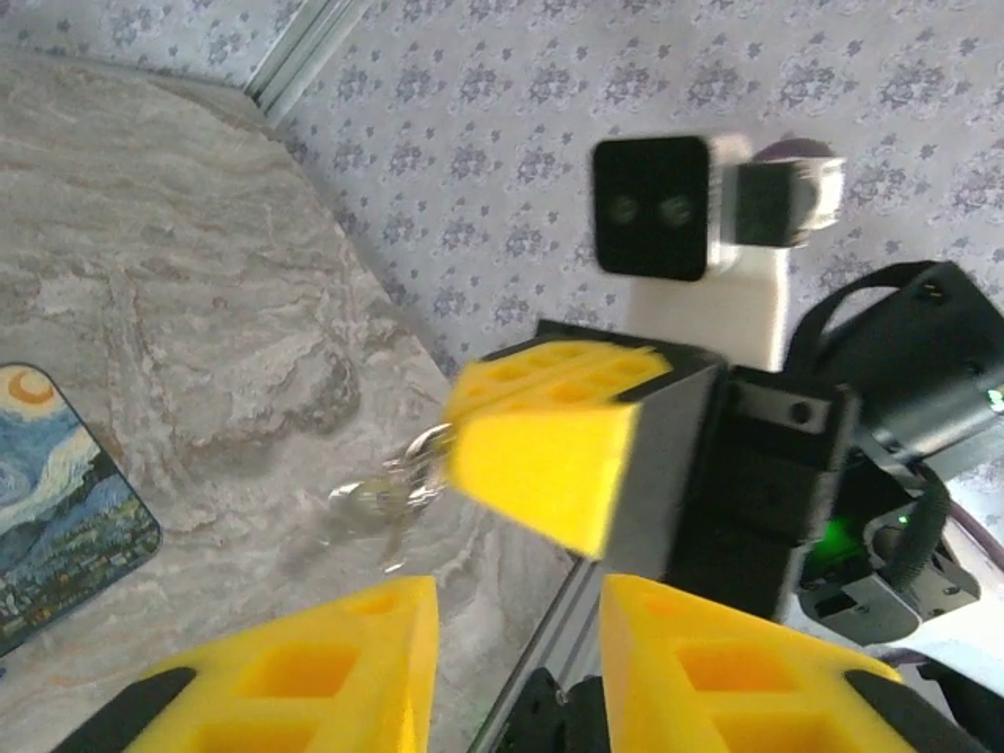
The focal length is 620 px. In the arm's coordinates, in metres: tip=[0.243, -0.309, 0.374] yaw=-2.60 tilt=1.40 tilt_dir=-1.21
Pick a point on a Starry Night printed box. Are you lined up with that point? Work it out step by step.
Starry Night printed box: at (47, 510)
Where the gripper would land if lowered straight down: below the image
Offset right in the image: about -0.051 m
Offset up in the image: about 0.140 m
Image right, in the arm's axes = (cos(yaw), sin(yaw)) = (cos(-2.60), sin(-2.60)) = (-0.857, -0.516)
Image up, in the arm's axes = (-sin(yaw), cos(yaw)) = (0.516, -0.857)
Move = offset right * image right + offset up * image up = -0.051 * (-0.857, -0.516) + 0.140 * (0.516, -0.857) = (0.116, -0.094) m
New position = tip + move = (0.243, -0.309) + (0.116, -0.094) = (0.359, -0.403) m
Length of the move = sqrt(0.116^2 + (-0.094)^2) = 0.149 m
Lined up (within 0.02 m)? 0.149 >= 0.02, so no
